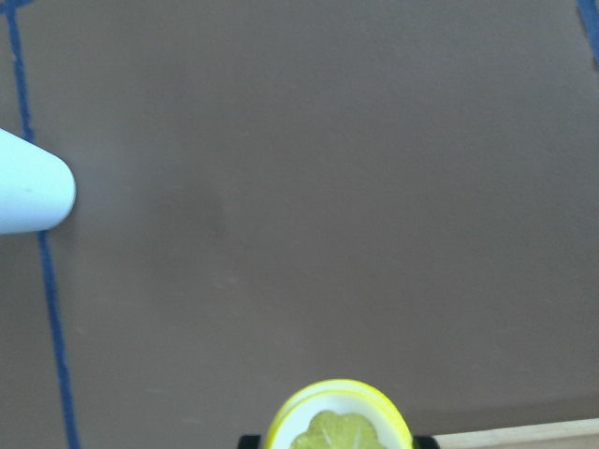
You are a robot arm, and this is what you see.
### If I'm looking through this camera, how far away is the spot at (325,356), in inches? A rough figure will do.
11 in

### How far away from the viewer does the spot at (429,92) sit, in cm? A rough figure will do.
27 cm

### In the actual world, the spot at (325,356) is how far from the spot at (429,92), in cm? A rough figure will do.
18 cm

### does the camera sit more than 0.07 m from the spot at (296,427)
yes

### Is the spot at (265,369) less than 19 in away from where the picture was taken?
yes

